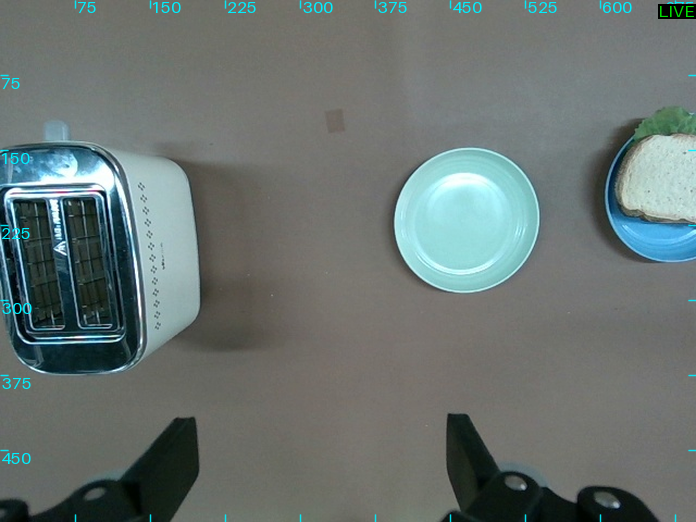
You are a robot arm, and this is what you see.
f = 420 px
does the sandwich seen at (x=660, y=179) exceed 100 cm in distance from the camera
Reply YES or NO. NO
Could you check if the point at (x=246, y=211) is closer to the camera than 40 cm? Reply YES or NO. NO
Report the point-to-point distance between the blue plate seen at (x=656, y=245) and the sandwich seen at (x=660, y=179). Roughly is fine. Estimated: 9 cm.
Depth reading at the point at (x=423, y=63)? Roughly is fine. It's about 57 cm away.
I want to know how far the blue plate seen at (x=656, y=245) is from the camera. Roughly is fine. The blue plate seen at (x=656, y=245) sits about 59 cm away.
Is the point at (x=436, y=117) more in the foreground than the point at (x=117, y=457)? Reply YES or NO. YES
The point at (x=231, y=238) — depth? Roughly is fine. Around 62 cm.
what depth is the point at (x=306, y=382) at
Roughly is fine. 65 cm.
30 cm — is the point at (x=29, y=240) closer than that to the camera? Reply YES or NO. NO
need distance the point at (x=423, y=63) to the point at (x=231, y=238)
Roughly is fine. Approximately 36 cm.
